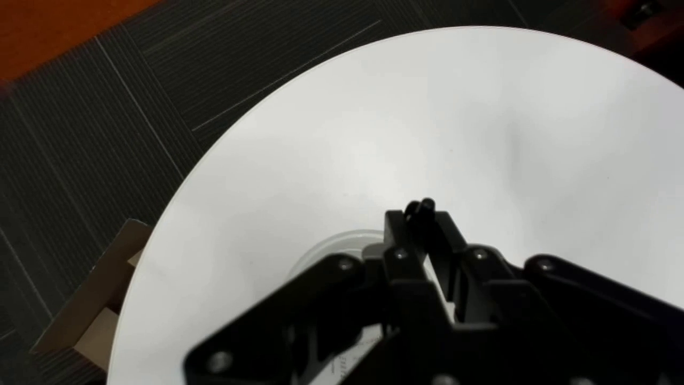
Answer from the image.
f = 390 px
please estimate depth for point column 552, row 155
No need to be exact.
~33 centimeters

What is the Euclidean distance between the sharpie near column 422, row 218 and point column 246, row 23? No need to be exact.
~105 centimeters

Quick one: the sharpie near column 422, row 218 or point column 5, row 176, which is farther out from the camera?
Point column 5, row 176

I want to know how far point column 246, row 23 is from the camera. No need to be exact.
~105 centimeters

Which is nearer to the camera, would you say: point column 187, row 337 or point column 39, row 222?
Point column 187, row 337

Now find how far point column 39, row 222 is from point column 5, row 176. No need to be exact.
~14 centimeters

How far does the camera sit from point column 428, row 160? No need to be exact.
~32 centimeters

What depth would a depth sensor at the camera report for point column 501, row 260? No need to be exact.
~12 centimeters

